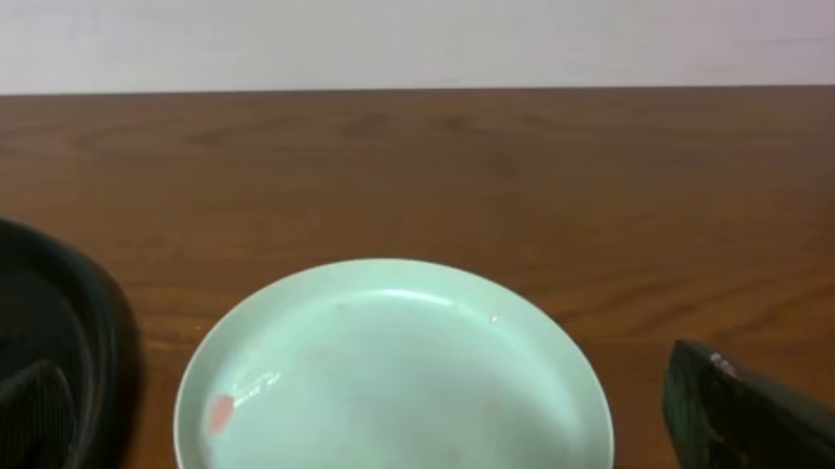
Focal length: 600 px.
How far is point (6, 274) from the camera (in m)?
0.373
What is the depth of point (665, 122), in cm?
56.6
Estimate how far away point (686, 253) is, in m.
0.399
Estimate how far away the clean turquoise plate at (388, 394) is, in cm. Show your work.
Real size ~ 19.2 cm
Edge pixels: (180, 387), (601, 387)
Apparent size = 601 - 180 = 421 px
Distance = focal length * real size / apparent size = 600 * 19.2 / 421 = 27.4 cm
